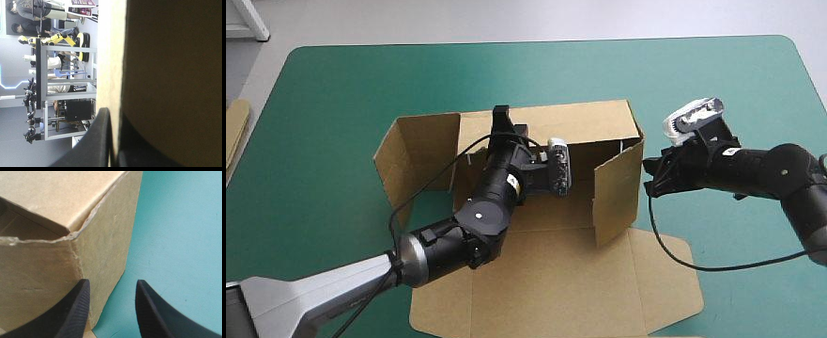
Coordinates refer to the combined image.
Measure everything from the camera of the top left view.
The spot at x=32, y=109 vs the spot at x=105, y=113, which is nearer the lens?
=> spot at x=105, y=113
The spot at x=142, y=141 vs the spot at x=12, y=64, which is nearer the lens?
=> spot at x=142, y=141
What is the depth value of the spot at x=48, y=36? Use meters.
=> 3.68
